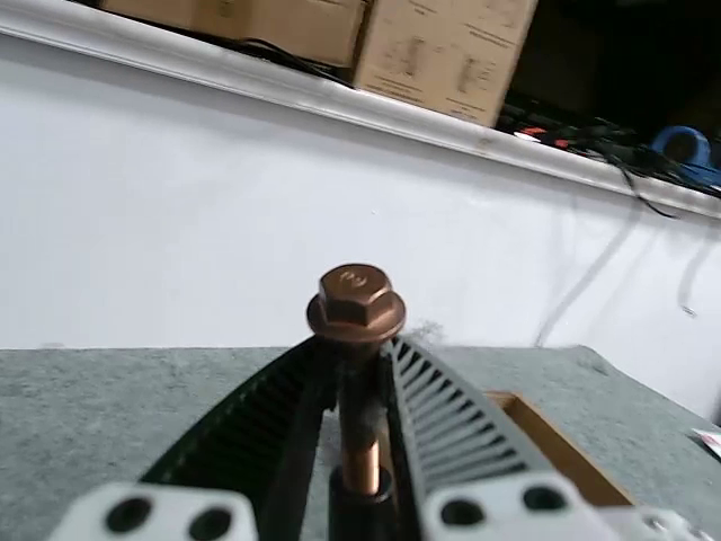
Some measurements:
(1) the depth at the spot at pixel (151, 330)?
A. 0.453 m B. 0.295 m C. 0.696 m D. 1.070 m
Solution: A.
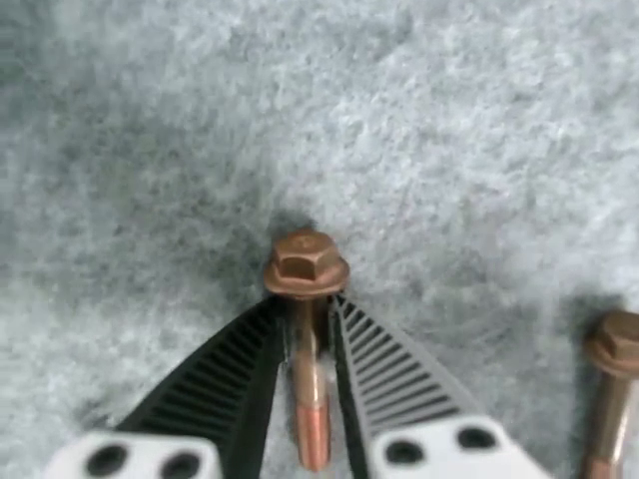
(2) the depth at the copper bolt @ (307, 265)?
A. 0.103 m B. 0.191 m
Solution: A.
